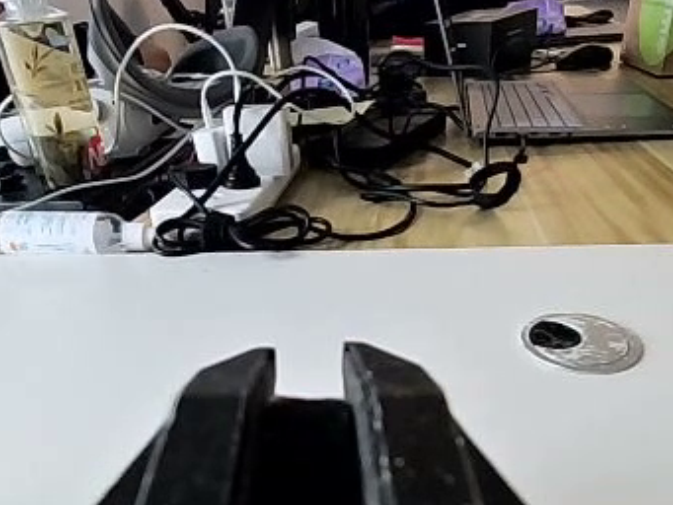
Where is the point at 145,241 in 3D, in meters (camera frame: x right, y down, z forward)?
(-0.157, -0.008, 0.489)

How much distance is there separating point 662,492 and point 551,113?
680 mm

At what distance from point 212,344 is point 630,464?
224 millimetres

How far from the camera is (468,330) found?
0.349 metres

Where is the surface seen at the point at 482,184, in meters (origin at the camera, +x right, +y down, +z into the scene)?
(0.136, -0.062, 0.581)

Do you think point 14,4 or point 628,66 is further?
point 628,66

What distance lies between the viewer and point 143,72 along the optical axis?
24.33 inches

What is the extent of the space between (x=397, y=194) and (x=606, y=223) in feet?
0.602

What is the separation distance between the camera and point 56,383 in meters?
0.318

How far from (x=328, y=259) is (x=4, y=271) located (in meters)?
0.254

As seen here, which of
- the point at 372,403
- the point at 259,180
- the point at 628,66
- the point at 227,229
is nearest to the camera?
the point at 372,403

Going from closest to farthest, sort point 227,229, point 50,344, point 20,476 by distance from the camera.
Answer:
point 20,476
point 50,344
point 227,229

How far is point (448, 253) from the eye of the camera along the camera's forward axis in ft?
1.466

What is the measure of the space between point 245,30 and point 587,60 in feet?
2.676

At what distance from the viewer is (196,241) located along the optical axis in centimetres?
48.2

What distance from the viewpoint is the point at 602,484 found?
0.238 meters

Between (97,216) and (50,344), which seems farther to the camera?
(97,216)

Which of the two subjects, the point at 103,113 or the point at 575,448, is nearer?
the point at 575,448

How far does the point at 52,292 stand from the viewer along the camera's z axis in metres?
0.423

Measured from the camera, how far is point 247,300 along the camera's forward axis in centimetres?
39.8

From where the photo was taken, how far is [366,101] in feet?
2.411

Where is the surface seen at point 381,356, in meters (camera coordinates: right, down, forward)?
(0.007, 0.016, 0.091)

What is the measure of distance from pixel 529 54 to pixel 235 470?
1.394 m
